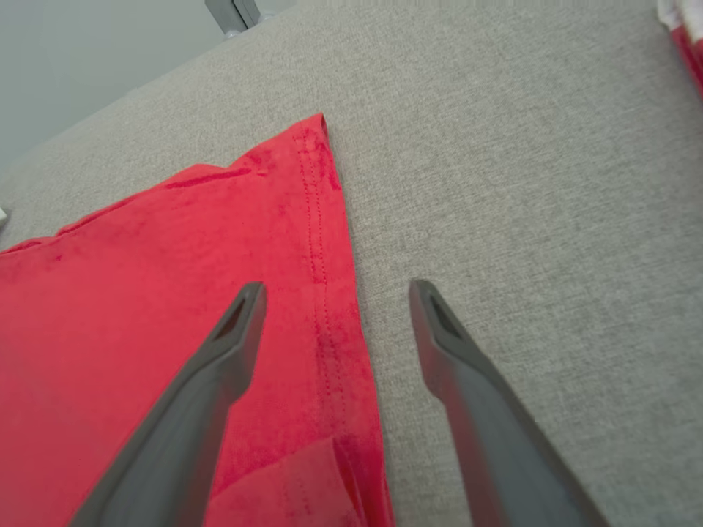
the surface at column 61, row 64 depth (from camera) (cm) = 58.2
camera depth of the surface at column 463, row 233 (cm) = 14.4
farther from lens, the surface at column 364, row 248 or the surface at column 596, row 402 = surface at column 364, row 248
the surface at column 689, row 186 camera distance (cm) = 12.8
